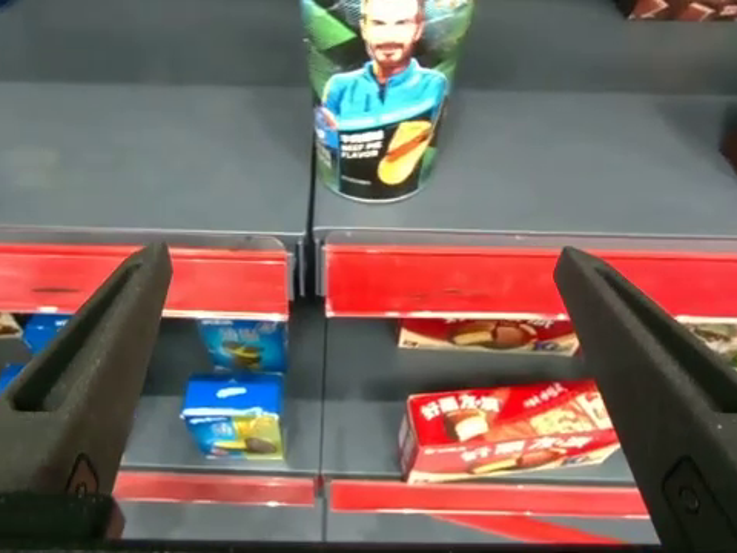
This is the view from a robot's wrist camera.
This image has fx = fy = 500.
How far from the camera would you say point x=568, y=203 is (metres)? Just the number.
0.294
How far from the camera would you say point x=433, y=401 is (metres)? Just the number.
0.524
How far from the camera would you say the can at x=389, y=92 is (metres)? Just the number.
0.242
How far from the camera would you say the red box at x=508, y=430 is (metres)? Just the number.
0.511
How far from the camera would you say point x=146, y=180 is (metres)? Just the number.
0.286
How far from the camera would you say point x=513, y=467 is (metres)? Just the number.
0.573
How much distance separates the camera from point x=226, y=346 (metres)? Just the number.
0.584
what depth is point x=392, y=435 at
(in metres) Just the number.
0.605
